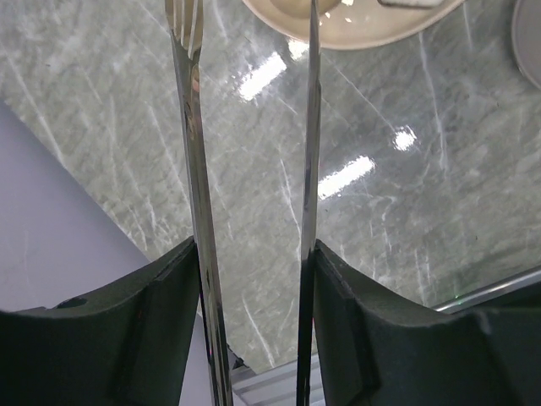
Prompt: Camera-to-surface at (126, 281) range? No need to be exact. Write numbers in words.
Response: Nine centimetres

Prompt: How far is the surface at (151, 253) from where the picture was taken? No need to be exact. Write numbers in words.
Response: Thirty-eight centimetres

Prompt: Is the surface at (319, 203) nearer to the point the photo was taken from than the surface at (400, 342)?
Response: No

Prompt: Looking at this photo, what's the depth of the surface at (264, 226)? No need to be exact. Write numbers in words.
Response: Thirty-three centimetres

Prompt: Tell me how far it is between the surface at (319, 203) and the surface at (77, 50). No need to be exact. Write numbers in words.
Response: Twenty-six centimetres

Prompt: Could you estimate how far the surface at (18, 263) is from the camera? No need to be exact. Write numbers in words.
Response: Thirty centimetres

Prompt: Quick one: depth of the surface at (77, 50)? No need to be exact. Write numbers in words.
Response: Thirty centimetres

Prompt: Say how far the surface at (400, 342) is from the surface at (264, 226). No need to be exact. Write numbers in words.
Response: Twenty-eight centimetres

